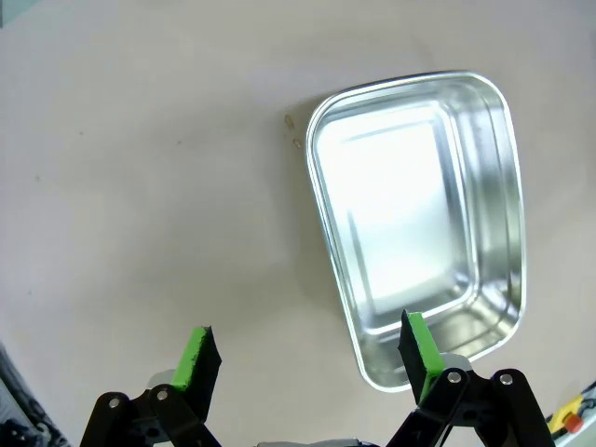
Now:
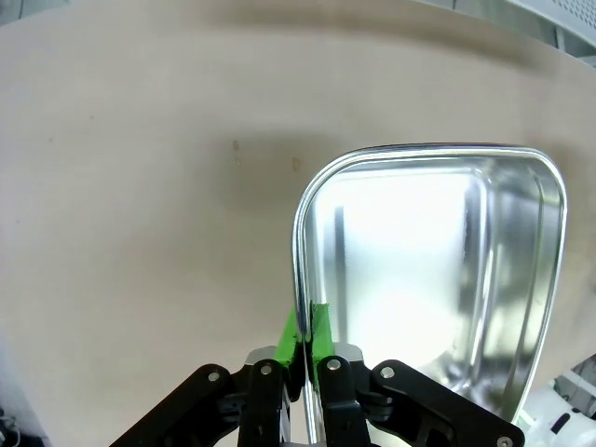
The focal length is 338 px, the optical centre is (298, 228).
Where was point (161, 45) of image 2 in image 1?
[152, 16]
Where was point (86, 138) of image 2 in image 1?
[82, 164]
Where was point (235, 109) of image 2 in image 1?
[277, 72]
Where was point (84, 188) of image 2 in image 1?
[98, 231]
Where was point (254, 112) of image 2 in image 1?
[305, 69]
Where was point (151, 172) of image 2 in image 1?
[181, 187]
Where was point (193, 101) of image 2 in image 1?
[215, 76]
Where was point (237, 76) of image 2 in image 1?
[267, 28]
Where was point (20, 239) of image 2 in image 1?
[41, 312]
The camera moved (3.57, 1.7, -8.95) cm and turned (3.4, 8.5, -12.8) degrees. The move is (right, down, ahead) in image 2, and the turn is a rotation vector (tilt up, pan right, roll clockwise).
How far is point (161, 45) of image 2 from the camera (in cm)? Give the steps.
Same point in image 1: (152, 16)
Lens distortion: too large to triangulate
Depth by eye ≈ 26.5 cm
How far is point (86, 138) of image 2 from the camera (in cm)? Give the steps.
Same point in image 1: (82, 164)
Lens distortion: too large to triangulate
Depth by eye ≈ 26.8 cm
